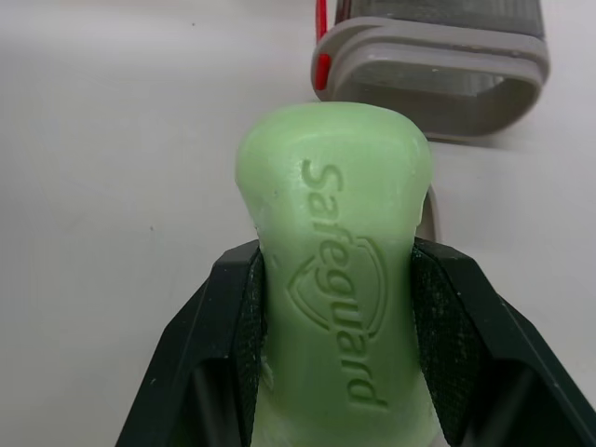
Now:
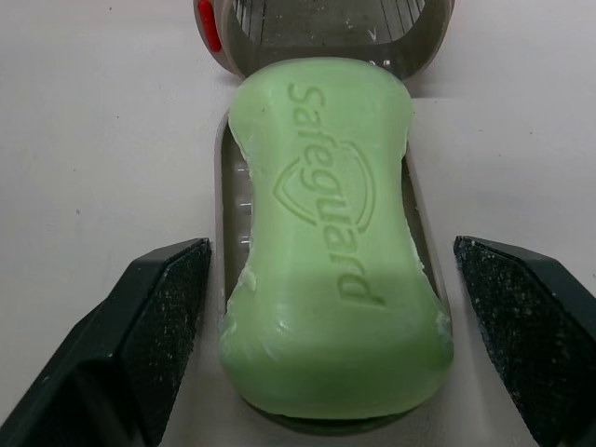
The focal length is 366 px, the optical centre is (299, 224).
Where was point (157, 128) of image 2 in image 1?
[229, 146]
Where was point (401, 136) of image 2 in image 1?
moved
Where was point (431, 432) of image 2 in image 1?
out of view
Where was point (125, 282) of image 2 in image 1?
on the gripper
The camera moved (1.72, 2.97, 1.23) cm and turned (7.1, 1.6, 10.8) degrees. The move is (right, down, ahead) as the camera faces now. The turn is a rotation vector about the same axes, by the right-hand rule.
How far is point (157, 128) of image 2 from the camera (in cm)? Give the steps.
Match in image 1: (229, 146)
Lens distortion: small
Corrected for the turn = (229, 146) rotated by (-7.1, -1.6, -10.8) degrees = (211, 207)
Shift in y = 207 - 128 = 79 px
Pixels from centre = 207 - 224 = -17 px
Depth = (focal length · move down - pixels from centre · move ahead) / shift = (366 · 2.97 - (-17) · 1.23) / 79 = (1087.02 - (-20.91)) / 79 = 1107.93 / 79 = 14.0 cm
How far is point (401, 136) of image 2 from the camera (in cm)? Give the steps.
Match in image 1: it moved, so can't triangulate
Estimated depth ≈ 10.0 cm
